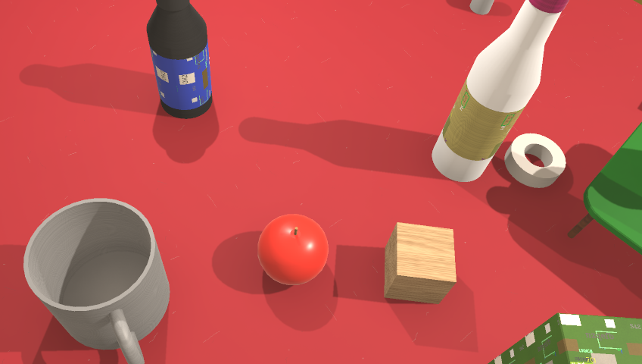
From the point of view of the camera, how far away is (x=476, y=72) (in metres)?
0.482

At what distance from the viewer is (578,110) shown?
66.5 cm

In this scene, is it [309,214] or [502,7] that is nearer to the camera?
[309,214]

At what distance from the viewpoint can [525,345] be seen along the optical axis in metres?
0.370

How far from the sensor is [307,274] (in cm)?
46.4

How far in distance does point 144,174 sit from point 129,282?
11.9 centimetres

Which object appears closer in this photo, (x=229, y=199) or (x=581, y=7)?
(x=229, y=199)

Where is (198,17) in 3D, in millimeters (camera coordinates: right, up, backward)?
(-116, 156, -512)

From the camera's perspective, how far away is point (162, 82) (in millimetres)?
550

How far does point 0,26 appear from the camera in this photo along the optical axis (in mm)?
634

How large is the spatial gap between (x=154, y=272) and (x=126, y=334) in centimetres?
4.9

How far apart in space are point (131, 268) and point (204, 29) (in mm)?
235

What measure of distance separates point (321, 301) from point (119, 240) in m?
0.187

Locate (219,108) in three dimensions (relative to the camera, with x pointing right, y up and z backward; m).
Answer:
(-0.113, 0.083, -0.603)

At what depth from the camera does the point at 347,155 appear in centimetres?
58.7

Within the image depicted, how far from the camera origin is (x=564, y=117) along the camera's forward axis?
0.656 metres

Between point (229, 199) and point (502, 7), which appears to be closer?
point (229, 199)
